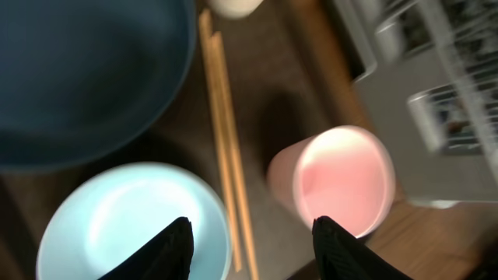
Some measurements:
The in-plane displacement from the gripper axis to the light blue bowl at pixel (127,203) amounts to 101 mm to the left and 65 mm down.
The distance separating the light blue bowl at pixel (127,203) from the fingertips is 150 mm.
